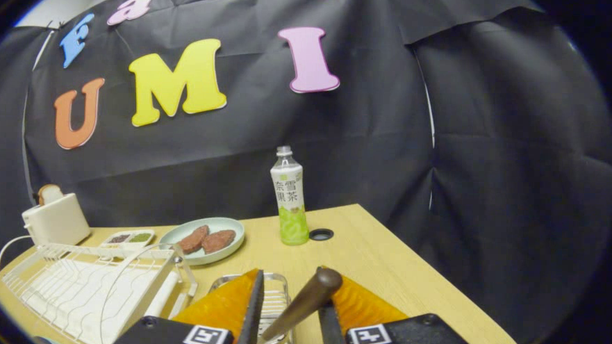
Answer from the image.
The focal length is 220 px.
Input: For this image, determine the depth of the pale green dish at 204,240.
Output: Depth: 432 mm.
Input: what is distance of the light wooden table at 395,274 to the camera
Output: It's roughly 287 mm from the lens.
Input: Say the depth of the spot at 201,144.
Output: Around 653 mm.
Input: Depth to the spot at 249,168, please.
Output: The depth is 696 mm.
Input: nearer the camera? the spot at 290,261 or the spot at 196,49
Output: Going with the spot at 290,261.
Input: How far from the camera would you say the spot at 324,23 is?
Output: Close to 659 mm.
